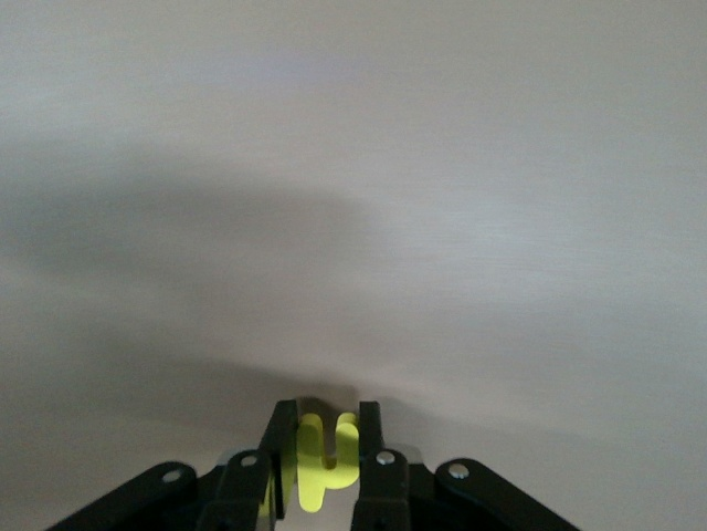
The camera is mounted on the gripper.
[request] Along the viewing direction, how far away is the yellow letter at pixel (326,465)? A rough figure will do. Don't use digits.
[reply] fifteen centimetres
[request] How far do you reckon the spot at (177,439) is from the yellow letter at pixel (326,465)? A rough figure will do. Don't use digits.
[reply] six centimetres
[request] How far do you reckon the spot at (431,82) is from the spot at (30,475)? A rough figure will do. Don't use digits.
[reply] twenty-one centimetres
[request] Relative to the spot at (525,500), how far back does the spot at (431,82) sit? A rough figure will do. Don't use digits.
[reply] six centimetres
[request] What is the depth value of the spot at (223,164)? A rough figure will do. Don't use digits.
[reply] fifteen centimetres
